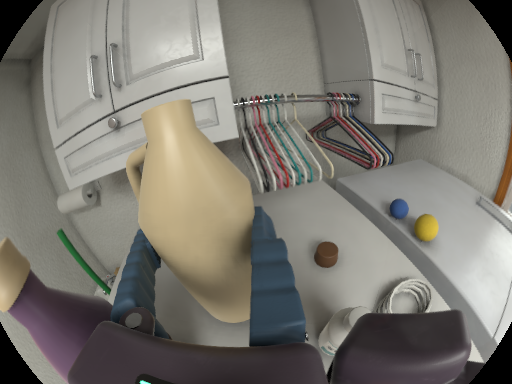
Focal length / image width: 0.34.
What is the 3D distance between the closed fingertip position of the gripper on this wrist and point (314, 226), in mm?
263

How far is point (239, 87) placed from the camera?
0.607m

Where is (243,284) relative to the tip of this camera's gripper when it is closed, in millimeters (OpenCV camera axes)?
(-11, 62, -31)

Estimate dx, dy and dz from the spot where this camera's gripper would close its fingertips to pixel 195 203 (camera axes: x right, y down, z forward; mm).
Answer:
(-39, -25, -80)

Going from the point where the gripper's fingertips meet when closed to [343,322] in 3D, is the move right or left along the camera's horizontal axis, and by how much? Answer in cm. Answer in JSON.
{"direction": "right", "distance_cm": 9.4}

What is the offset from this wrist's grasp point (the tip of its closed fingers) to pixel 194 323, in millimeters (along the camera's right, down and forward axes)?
(-104, 192, 32)

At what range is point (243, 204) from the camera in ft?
0.442

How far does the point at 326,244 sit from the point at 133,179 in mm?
338

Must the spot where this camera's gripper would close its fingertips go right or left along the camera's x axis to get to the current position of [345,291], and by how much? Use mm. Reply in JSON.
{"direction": "right", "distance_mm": 158}

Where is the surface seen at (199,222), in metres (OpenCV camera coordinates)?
(-0.038, 0.020, 0.111)

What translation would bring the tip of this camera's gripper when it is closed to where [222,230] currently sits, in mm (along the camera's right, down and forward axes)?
(-23, -5, -70)

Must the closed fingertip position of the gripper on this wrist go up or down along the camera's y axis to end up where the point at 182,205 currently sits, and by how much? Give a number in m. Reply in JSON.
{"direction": "up", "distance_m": 0.024}

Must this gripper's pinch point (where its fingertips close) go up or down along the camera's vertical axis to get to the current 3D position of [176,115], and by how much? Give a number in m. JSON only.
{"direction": "up", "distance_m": 0.088}

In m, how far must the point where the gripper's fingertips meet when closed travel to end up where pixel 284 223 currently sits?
0.257

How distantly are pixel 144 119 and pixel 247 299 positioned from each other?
0.685ft

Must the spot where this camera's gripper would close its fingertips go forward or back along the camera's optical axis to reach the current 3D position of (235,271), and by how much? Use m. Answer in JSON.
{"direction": "back", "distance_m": 0.046}

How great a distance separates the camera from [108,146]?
13.01 inches

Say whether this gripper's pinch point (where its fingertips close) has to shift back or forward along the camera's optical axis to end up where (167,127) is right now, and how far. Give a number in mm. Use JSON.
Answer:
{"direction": "back", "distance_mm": 84}

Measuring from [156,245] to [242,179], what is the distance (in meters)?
0.092

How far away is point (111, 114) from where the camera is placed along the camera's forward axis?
311mm
